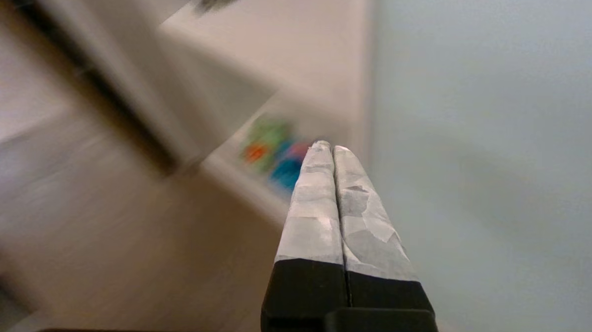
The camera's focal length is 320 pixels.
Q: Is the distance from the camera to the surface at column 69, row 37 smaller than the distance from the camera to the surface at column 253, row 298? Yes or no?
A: Yes.
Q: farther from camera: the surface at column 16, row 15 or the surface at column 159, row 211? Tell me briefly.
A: That would be the surface at column 159, row 211.
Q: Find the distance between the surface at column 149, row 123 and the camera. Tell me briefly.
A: The camera is 103.4 cm from the surface at column 149, row 123.
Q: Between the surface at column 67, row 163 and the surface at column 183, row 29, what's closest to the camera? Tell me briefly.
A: The surface at column 183, row 29 is in front.
